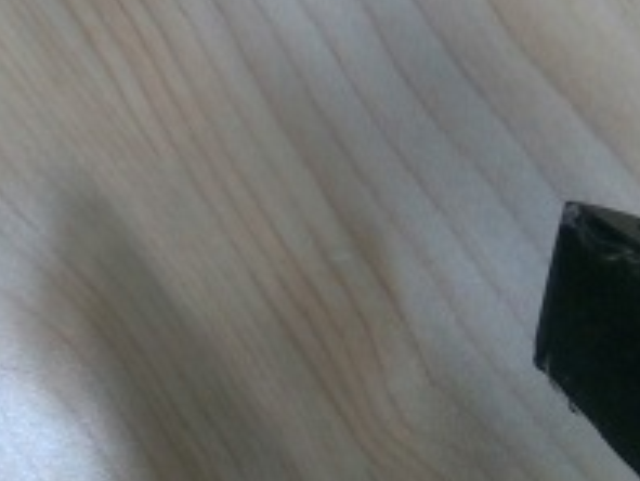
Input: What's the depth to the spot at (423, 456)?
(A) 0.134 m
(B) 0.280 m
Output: (A) 0.134 m
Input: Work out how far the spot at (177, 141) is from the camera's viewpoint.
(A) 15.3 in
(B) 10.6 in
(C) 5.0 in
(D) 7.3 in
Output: (C) 5.0 in
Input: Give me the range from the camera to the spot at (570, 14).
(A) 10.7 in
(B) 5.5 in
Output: (B) 5.5 in
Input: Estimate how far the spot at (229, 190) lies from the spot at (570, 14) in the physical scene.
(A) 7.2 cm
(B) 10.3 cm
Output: (A) 7.2 cm
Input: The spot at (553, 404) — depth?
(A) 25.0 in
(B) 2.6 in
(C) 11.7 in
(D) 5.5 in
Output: (D) 5.5 in
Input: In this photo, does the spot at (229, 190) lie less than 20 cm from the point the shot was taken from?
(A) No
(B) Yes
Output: (B) Yes
